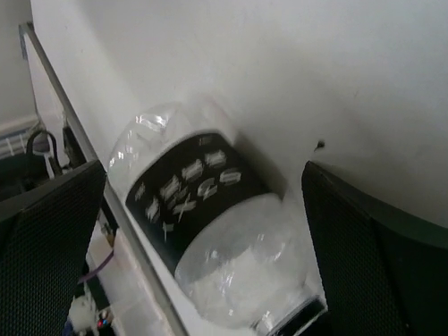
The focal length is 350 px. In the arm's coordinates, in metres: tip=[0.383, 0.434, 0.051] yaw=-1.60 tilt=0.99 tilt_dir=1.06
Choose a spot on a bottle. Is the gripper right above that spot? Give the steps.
Bottle: pixel (209, 222)
Where the gripper would land: (203, 167)
Offset right in the picture ≈ 0.017 m
Offset up in the picture ≈ -0.012 m
Picture right, in the arm's axes = (cos(yaw), sin(yaw)) = (cos(-1.60), sin(-1.60)) = (-0.029, -1.000)
Picture up, in the arm's axes = (-sin(yaw), cos(yaw)) = (1.000, -0.029)
Move = offset right · picture right + offset up · picture up = 0.017 · (-0.029, -1.000) + (-0.012) · (1.000, -0.029) = (-0.012, -0.017) m
Goal = tip + move = (0.383, 0.434) + (-0.012, -0.017) = (0.371, 0.417) m
Length of the move = √((-0.012)² + (-0.017)²) = 0.021 m
Lined up (within 0.02 m)? 0.021 ≥ 0.02, so no
